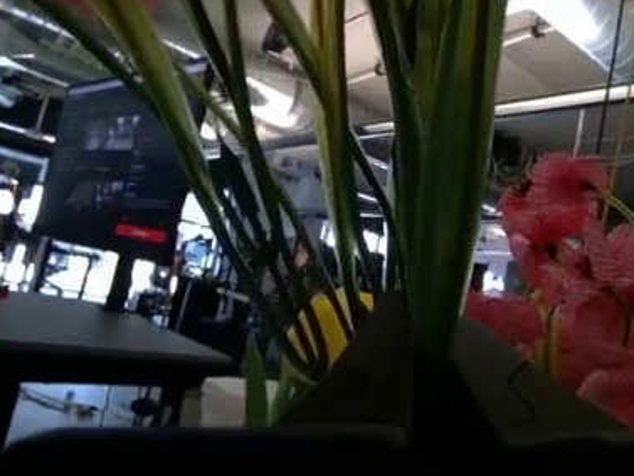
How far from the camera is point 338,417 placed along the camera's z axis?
60mm

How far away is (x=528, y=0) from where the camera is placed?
8.177ft

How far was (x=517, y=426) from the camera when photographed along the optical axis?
58 mm

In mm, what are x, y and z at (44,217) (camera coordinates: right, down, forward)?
(-605, -46, 1272)

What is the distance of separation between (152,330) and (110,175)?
0.32 meters

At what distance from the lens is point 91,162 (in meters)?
1.16

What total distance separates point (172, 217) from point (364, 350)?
879 mm

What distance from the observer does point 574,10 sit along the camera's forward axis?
2482 mm

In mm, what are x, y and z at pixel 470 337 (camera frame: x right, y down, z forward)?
(24, 15, 83)

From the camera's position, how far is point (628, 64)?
9.207 ft

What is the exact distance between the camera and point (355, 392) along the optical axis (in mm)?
66

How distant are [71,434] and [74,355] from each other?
902 millimetres

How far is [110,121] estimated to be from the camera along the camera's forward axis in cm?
114.4

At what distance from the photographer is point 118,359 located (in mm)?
900

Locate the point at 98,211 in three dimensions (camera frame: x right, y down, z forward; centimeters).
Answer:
(-42.3, -5.3, 110.2)
